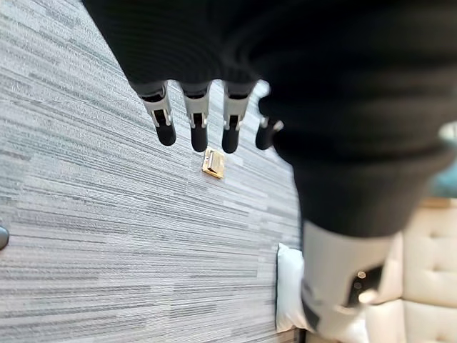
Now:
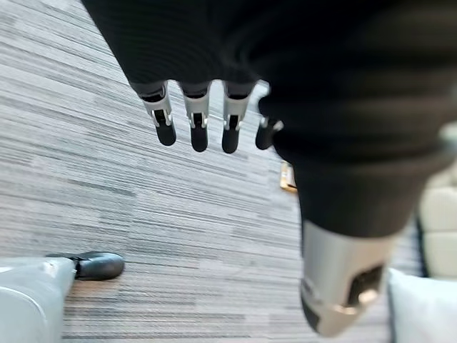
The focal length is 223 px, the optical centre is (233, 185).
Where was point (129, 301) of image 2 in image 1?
[14, 277]
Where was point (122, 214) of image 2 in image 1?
[9, 179]
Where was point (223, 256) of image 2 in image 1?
[133, 231]
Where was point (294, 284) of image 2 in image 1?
[200, 256]
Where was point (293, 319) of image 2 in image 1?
[195, 286]
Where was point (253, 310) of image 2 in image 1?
[160, 281]
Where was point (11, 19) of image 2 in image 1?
out of view
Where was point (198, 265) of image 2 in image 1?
[105, 239]
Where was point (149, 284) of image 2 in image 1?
[42, 259]
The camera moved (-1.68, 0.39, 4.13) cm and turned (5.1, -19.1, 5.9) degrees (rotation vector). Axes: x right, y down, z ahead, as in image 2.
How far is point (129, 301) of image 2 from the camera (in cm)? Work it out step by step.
Match in image 1: (14, 277)
Lens distortion: small
With the camera's turn undone = (14, 277) rotated by (-5.1, 19.1, -5.9) degrees = (131, 294)
Parallax in y = 294 - 301 = -7 px, too small to triangulate
Estimated depth ≈ 57.2 cm
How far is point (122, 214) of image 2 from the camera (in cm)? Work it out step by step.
Match in image 1: (9, 179)
Lens distortion: small
With the camera's turn undone = (9, 179) rotated by (-5.1, 19.1, -5.9) degrees = (125, 213)
Parallax in x = 125 - 122 = 3 px, too small to triangulate
Estimated depth ≈ 59.3 cm
